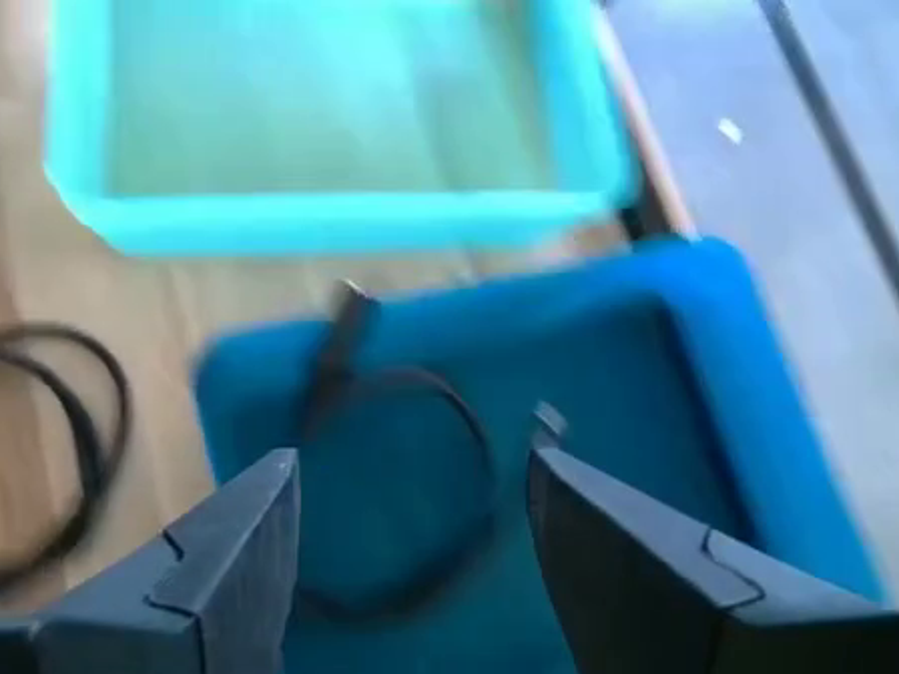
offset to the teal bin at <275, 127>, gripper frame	Left by 5.7 cm, up by 5.1 cm, forward by 27.1 cm
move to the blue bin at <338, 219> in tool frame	Left by 2.1 cm, up by 1.3 cm, forward by 19.4 cm
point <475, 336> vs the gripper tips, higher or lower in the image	Higher
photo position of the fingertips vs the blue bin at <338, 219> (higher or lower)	Lower
